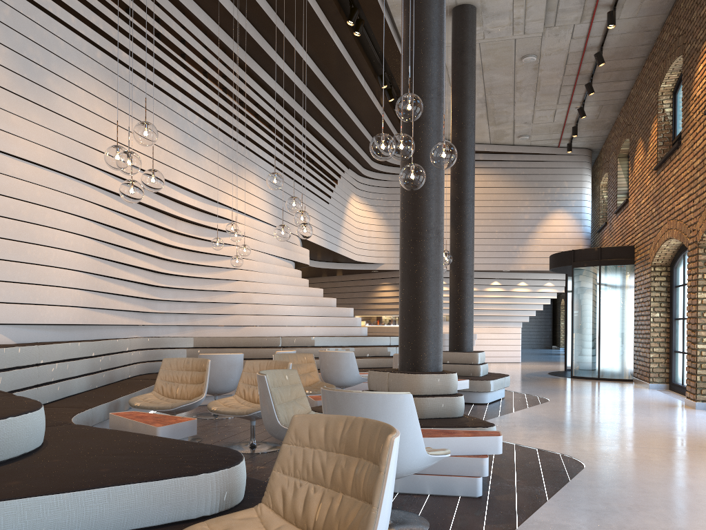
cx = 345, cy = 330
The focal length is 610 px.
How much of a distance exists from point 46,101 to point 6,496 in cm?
483

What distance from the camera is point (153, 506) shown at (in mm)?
2099

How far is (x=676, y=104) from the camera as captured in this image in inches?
409

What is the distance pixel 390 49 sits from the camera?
10.7 metres

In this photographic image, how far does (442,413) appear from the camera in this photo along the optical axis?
15.9 feet

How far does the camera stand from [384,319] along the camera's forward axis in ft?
62.5

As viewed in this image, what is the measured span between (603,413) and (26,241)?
267 inches

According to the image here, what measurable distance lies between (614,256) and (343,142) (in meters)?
6.55

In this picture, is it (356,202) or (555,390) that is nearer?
(555,390)

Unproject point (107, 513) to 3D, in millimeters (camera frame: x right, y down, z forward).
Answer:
(-791, 603, 2014)

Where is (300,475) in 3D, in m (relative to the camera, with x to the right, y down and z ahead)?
(-0.16, 0.52, 2.19)

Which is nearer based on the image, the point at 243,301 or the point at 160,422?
the point at 160,422

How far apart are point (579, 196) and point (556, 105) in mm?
3900

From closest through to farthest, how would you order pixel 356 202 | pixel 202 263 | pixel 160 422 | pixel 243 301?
1. pixel 160 422
2. pixel 202 263
3. pixel 243 301
4. pixel 356 202

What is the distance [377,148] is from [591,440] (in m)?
3.72

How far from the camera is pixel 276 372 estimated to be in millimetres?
4512

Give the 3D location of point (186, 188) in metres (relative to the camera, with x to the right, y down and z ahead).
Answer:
(-2.10, -1.88, 8.00)

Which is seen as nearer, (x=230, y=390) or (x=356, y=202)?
(x=230, y=390)

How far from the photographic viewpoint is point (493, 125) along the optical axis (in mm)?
15251

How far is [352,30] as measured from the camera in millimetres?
10208

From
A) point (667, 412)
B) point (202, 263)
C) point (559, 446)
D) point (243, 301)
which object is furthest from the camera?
point (243, 301)

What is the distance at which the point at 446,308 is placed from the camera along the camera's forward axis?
1813cm

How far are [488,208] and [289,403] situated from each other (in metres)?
14.0
